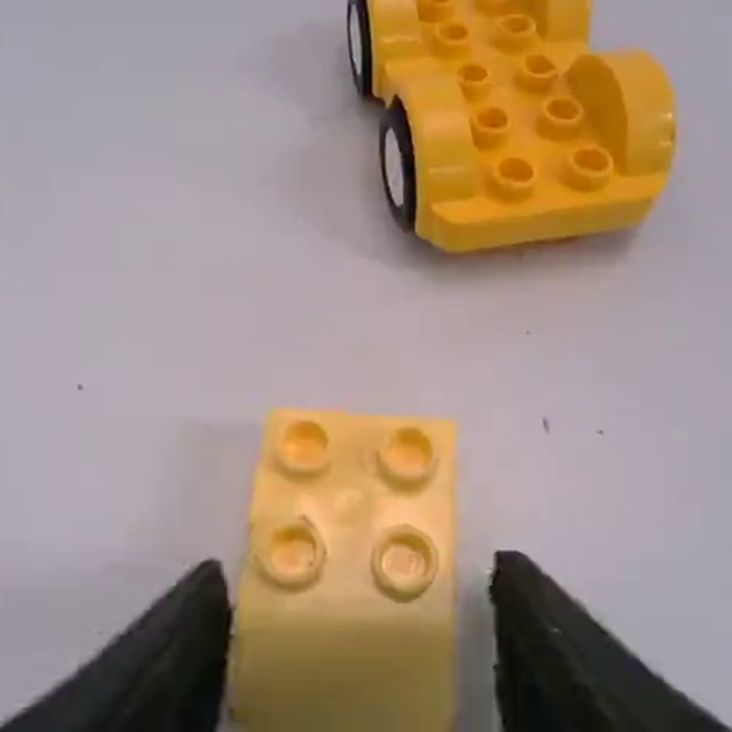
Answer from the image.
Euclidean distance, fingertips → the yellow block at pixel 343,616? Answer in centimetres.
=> about 1.4 centimetres
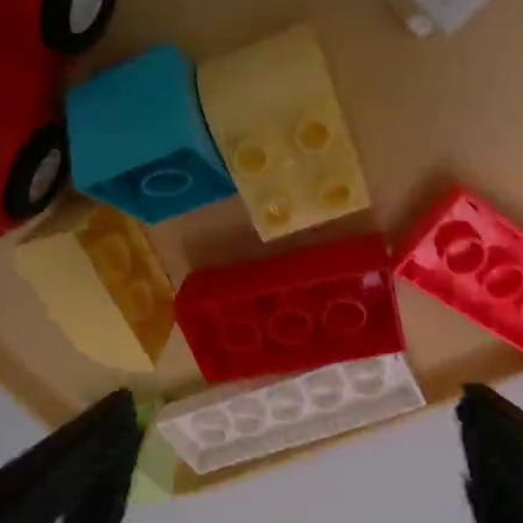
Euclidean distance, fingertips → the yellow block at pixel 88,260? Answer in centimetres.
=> about 6.7 centimetres
